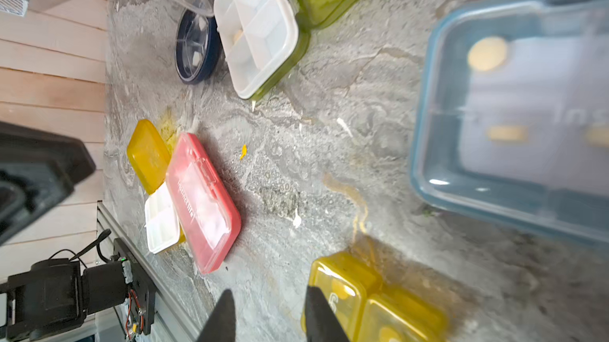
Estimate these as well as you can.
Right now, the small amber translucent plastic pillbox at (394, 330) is 2.1 in from the gripper tips.
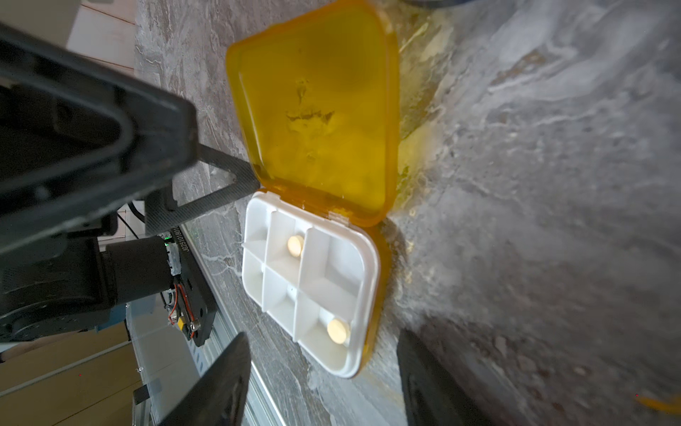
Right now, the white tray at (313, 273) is 1.3 in from the gripper tips.
